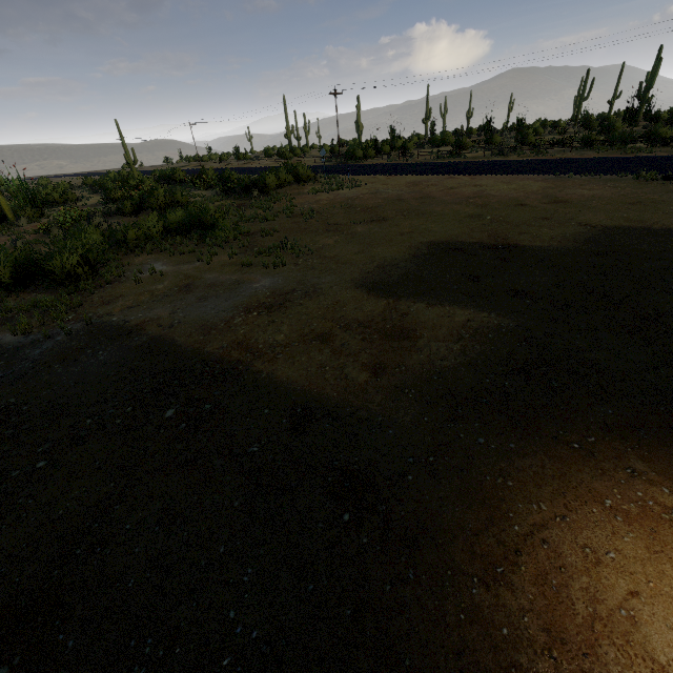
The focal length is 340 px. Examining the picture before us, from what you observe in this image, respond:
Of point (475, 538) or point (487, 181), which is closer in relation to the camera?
point (475, 538)

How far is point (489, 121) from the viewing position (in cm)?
6122

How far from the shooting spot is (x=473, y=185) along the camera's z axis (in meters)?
21.8

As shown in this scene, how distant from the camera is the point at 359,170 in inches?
1358

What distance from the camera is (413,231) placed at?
1501cm

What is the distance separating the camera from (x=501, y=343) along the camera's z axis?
7043mm

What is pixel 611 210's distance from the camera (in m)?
14.3

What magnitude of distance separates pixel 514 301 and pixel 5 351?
45.9 feet

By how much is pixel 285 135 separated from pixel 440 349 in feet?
247

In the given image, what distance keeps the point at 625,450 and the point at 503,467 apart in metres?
1.67

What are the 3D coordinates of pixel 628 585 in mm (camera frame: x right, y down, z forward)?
(2820, 2403, 3252)

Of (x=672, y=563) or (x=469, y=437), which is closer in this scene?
(x=672, y=563)

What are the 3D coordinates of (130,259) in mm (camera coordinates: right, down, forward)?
(-10185, -3829, 16672)

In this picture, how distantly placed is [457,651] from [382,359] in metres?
4.77

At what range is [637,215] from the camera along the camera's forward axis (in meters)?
13.4

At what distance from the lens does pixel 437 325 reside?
7973mm

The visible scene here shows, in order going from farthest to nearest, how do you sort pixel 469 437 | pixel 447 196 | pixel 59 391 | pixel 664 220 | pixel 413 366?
pixel 447 196
pixel 664 220
pixel 59 391
pixel 413 366
pixel 469 437

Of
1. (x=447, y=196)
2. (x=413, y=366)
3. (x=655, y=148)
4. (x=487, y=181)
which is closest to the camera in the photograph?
(x=413, y=366)

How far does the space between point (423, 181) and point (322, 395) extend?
23.7 metres

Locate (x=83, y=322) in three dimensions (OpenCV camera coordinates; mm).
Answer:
(-8021, -450, 10672)

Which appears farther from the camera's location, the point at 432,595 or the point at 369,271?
the point at 369,271

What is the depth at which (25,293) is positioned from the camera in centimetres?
1373

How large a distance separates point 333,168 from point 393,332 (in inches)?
1445
